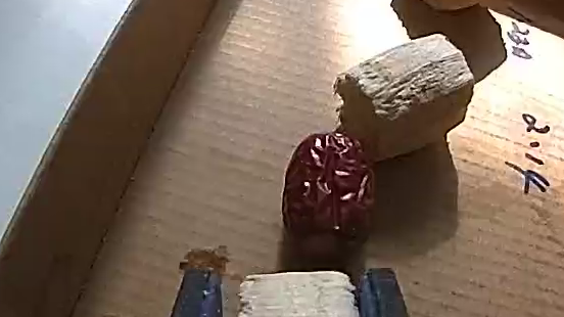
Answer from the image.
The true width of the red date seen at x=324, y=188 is 2 centimeters.
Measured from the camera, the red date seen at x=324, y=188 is 14 centimeters away.
